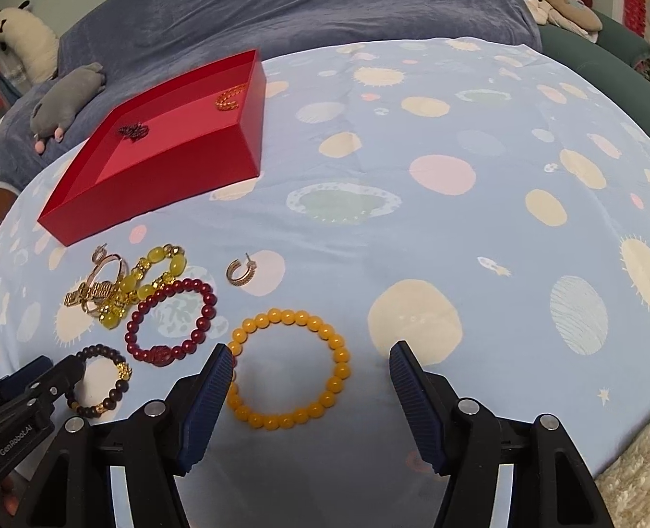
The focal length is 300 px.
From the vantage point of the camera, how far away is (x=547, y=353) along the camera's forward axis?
4.56 inches

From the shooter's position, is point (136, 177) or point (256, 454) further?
point (136, 177)

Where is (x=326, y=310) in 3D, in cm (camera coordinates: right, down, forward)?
(0.1, 2.4, 15.2)

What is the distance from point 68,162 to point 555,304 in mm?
717

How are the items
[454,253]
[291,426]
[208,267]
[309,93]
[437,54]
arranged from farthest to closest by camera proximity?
[437,54], [309,93], [208,267], [454,253], [291,426]

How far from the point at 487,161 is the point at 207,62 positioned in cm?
88.7

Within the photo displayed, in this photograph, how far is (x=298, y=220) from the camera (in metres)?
0.188

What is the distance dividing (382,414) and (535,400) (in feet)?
0.253

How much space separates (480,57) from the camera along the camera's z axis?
330 mm

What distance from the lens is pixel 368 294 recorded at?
15.3 centimetres

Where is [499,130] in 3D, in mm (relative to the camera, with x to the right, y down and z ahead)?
(159, -122, 217)

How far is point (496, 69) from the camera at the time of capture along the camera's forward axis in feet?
0.987

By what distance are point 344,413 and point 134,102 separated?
47.3cm

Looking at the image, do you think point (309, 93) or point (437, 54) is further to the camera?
point (437, 54)

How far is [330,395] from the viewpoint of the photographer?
12.7 cm

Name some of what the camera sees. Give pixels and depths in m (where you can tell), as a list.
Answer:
- orange bead bracelet (290, 369)
- blue planet-print cloth (477, 239): 0.160 m

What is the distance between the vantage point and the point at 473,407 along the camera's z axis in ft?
0.235

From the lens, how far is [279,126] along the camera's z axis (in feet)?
0.862
